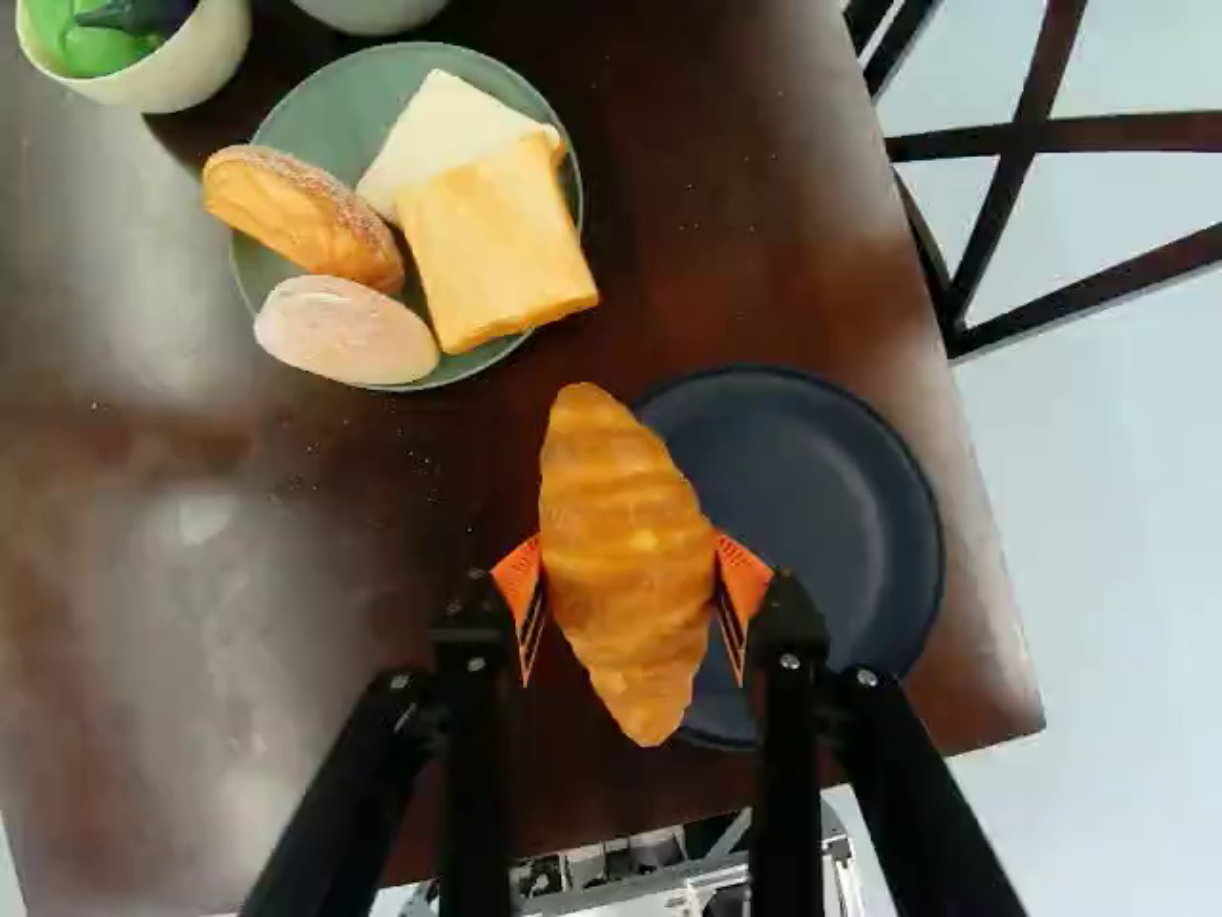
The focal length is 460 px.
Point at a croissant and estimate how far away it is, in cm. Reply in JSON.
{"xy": [625, 553], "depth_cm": 15.3}
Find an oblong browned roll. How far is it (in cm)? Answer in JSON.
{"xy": [302, 216], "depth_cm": 27.9}
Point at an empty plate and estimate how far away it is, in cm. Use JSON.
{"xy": [831, 505], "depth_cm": 32.2}
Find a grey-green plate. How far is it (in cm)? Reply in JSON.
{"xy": [308, 128], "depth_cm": 33.1}
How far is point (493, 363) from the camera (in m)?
0.335
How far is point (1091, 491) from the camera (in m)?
1.040
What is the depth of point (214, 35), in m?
0.301
